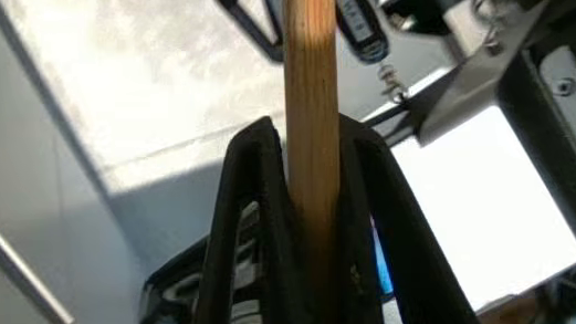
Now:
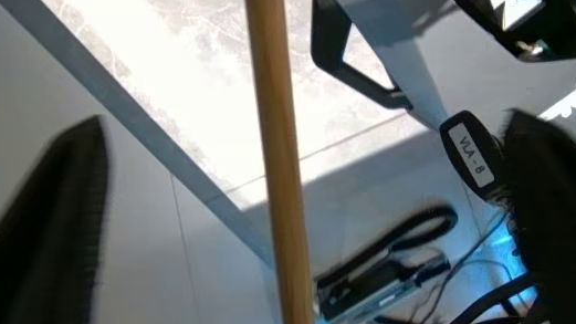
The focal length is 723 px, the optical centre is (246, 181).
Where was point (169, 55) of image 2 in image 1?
[67, 9]
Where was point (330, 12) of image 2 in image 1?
out of view
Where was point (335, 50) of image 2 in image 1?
out of view
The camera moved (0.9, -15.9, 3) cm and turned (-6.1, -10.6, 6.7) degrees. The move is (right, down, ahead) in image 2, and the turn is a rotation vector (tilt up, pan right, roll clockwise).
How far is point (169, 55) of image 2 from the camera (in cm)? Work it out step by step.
Same point in image 1: (67, 9)
Lens distortion: small
Without the rotation = (67, 9) rotated by (6.1, 10.6, -6.7) degrees = (178, -53)
Disparity in y = -53 - 55 = -108 px
Pixels from centre = -53 - 181 = -234 px
Depth = (focal length * move down - pixels from centre * move ahead) / disparity = (723 * (-15.9) - (-234) * 3) / (-108) = (-11495.7 - (-702)) / (-108) = -10793.7 / (-108) = 99.9 cm
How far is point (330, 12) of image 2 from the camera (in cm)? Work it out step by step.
Same point in image 1: out of view, so can't triangulate
Estimated depth ≈ 66.1 cm
